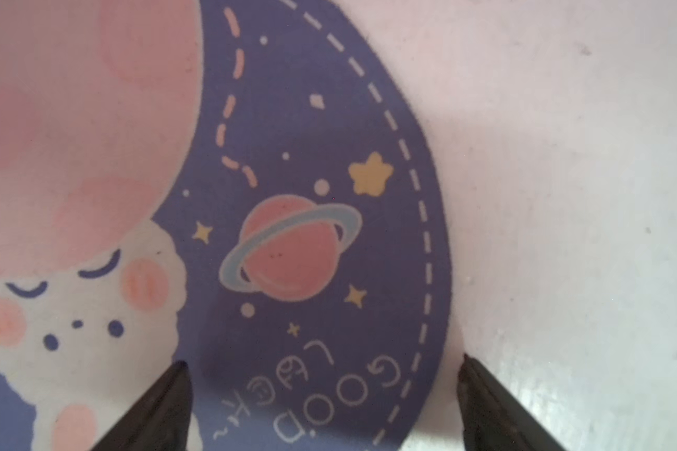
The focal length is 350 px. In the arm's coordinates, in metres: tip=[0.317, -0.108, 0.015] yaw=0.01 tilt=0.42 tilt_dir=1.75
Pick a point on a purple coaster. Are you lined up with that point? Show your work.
Purple coaster: pixel (156, 186)
Spot straight below the gripper: (320, 368)
Offset right in the image ≈ -0.048 m
Offset up in the image ≈ 0.049 m
Image right, in the arm's axes = (cos(yaw), sin(yaw)) = (cos(0.01), sin(0.01)) = (1.000, 0.010)
Image up, in the arm's axes = (-sin(yaw), cos(yaw)) = (-0.010, 1.000)
Move = offset right × image right + offset up × image up = -0.048 × (1.000, 0.010) + 0.049 × (-0.010, 1.000) = (-0.048, 0.049) m
New position = tip + move = (0.317, -0.108) + (-0.048, 0.049) = (0.269, -0.059) m
Distance to move = √((-0.048)² + 0.049²) = 0.069 m
Lined up (within 0.02 m)? 0.069 ≥ 0.02, so no
